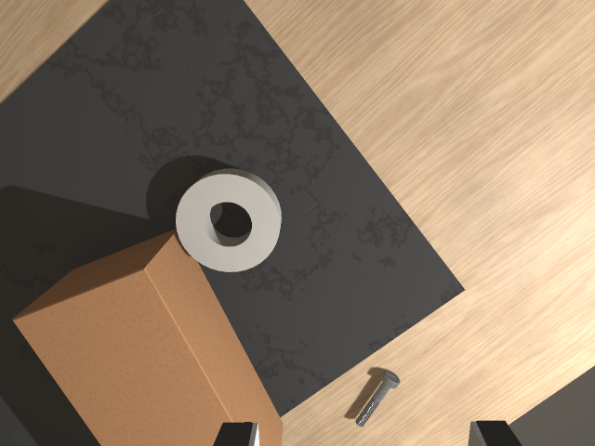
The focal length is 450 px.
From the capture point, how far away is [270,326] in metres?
0.352

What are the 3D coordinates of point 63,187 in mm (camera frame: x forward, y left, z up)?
(322, 161, 25)

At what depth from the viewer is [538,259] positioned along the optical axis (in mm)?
332

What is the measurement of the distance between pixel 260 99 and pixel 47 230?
7.04 inches

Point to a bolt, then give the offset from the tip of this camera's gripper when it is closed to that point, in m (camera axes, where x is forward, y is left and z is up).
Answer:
(378, 396), offset (0.221, -0.045, -0.075)

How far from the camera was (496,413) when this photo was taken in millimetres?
376

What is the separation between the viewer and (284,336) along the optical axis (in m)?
0.355

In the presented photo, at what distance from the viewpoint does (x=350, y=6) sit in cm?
28.2

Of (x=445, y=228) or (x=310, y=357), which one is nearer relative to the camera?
(x=445, y=228)

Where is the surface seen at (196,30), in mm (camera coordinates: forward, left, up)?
(288, 63, 122)

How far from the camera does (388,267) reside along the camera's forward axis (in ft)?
1.099

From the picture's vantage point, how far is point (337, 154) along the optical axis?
31.0 cm

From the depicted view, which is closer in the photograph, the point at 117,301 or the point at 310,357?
the point at 117,301

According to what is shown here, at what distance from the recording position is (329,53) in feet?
0.955

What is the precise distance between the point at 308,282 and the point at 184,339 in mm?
104

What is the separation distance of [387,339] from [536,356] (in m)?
0.127

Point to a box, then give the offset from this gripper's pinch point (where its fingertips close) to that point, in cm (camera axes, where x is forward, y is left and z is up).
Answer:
(147, 350), offset (13.8, 11.0, -1.1)

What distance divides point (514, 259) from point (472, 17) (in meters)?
0.177

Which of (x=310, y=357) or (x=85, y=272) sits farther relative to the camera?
(x=310, y=357)
